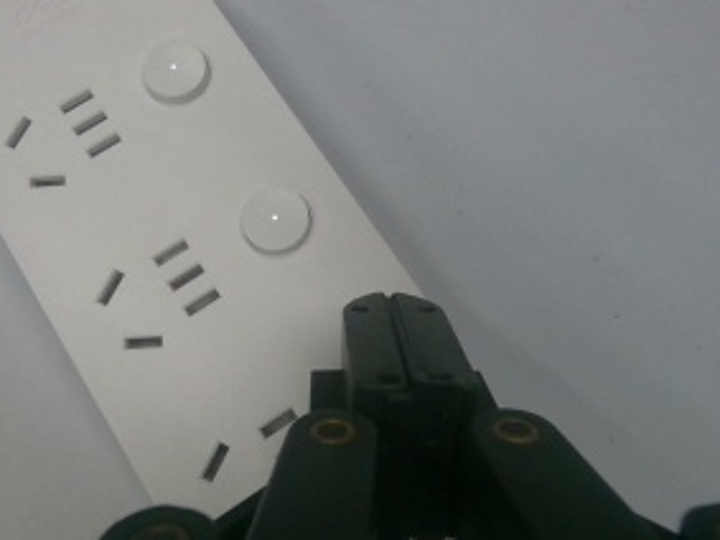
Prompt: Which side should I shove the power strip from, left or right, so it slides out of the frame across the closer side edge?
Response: right

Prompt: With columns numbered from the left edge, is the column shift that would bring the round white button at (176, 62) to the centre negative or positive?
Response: positive

